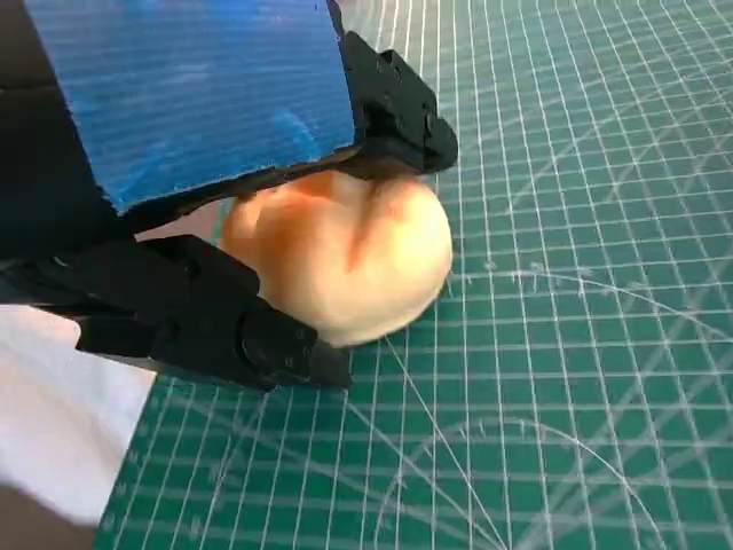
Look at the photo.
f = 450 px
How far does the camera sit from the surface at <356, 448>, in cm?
13.5 centimeters.
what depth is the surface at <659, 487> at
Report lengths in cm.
11.0 centimeters.
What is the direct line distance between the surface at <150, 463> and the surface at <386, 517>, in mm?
82 millimeters.
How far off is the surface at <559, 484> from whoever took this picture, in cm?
11.5 centimeters.
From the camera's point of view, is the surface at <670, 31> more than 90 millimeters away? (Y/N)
Y.
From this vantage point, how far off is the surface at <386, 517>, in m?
0.121 meters.
